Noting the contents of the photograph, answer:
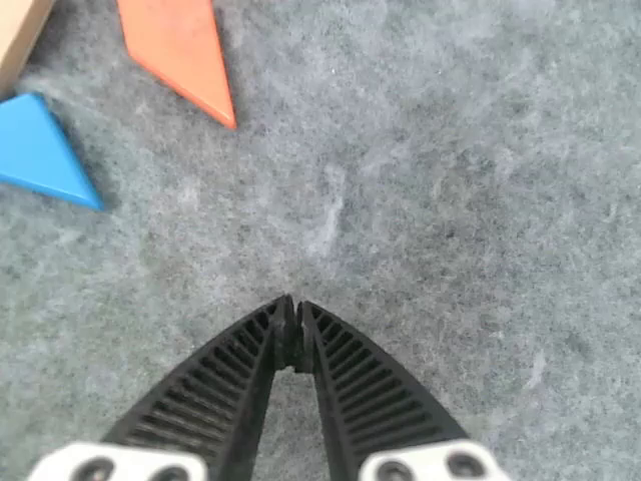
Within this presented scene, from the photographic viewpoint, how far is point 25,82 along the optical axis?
0.409ft

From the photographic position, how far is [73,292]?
0.406 feet

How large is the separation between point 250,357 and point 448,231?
82 mm

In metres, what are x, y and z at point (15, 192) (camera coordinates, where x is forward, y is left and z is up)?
(0.122, 0.085, 0.013)

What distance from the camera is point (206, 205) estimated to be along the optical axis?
0.13 metres

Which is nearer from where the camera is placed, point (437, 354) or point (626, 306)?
point (437, 354)

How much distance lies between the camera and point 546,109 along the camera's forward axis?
0.17 m

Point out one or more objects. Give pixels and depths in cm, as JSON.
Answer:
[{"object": "blue triangle", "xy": [40, 152], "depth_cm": 11.7}]

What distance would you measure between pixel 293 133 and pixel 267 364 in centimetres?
7.2

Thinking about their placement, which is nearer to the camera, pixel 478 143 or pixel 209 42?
pixel 209 42

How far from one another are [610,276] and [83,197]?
0.18 meters

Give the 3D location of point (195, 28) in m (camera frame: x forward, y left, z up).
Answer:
(0.128, 0.038, 0.060)

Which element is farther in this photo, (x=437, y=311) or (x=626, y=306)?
(x=626, y=306)

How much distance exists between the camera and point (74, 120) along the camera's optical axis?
0.13 meters

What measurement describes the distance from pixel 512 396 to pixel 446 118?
0.322 ft

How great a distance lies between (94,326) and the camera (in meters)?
0.12

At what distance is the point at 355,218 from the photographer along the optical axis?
14.5cm

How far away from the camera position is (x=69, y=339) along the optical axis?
123 mm
